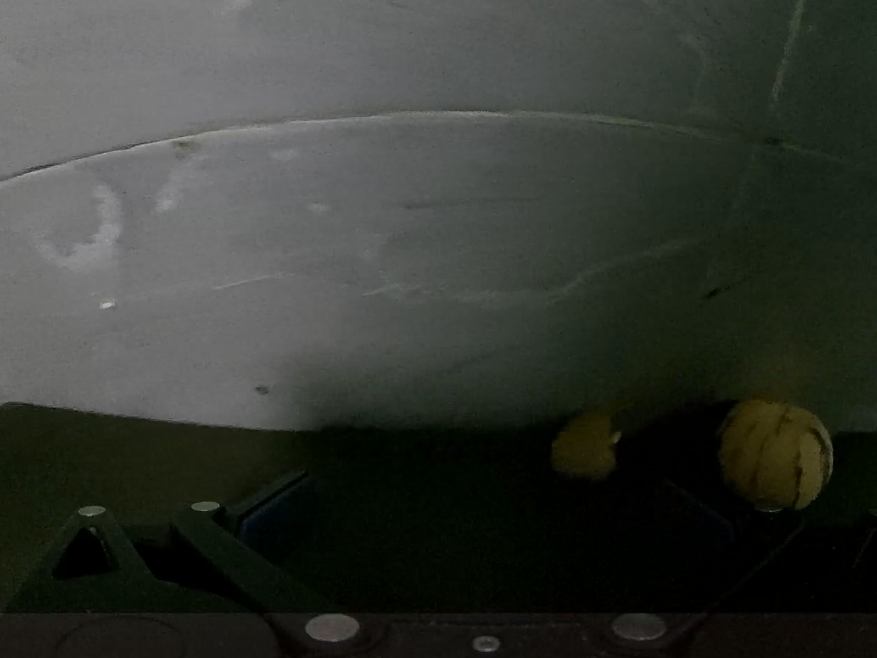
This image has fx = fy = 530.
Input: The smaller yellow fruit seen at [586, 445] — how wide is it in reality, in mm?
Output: About 21 mm
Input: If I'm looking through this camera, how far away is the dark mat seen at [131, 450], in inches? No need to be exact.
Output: About 7 in
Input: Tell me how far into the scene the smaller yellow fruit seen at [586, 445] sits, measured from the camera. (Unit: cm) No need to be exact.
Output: About 17 cm
